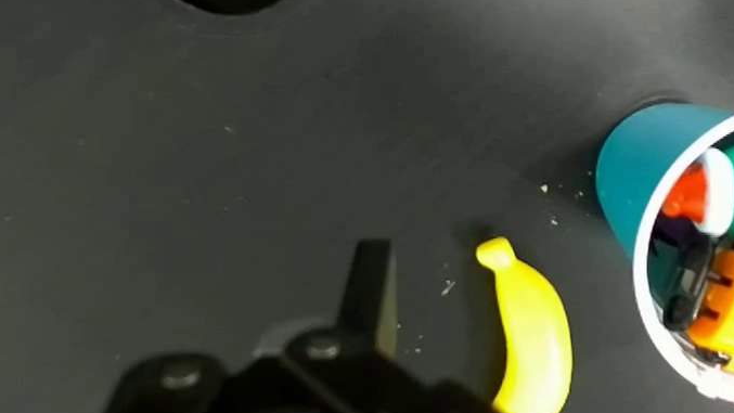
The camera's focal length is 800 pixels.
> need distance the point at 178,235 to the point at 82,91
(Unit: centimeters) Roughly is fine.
7 cm
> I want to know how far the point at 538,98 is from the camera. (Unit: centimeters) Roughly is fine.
34 cm
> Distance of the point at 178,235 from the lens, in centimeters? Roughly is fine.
36 cm
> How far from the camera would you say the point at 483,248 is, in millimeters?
346 mm
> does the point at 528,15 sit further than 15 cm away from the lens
yes
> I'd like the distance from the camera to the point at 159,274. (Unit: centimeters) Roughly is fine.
36 cm
